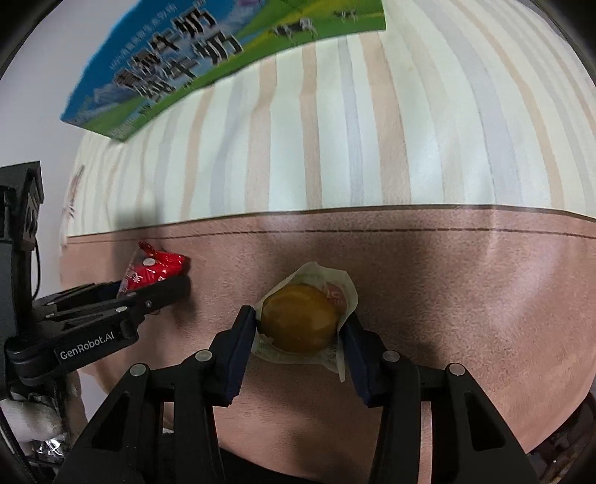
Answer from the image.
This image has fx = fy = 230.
Tell me the distance from the viewpoint to the wrapped yellow pastry at (301, 322). approx. 10.1 cm
So how far is the spot at (333, 97) from the wrapped yellow pastry at (301, 322)? approx. 12.7 cm
please estimate depth for the spot at (140, 283) approx. 14.7 cm
i need the depth for the spot at (252, 385) approx. 14.1 cm
Which of these is closer to the viewer: the spot at (335, 197) or the spot at (152, 240)? the spot at (335, 197)
